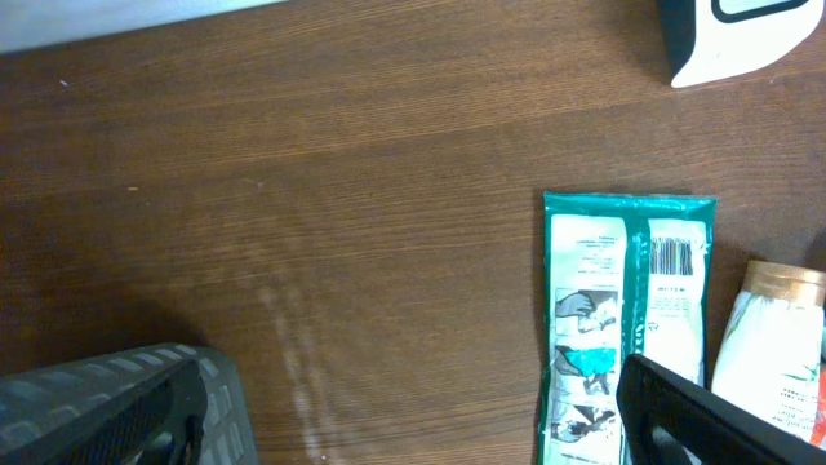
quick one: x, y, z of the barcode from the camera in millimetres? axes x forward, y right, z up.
(344, 211, -14)
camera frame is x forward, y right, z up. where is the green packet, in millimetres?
(346, 178, -8)
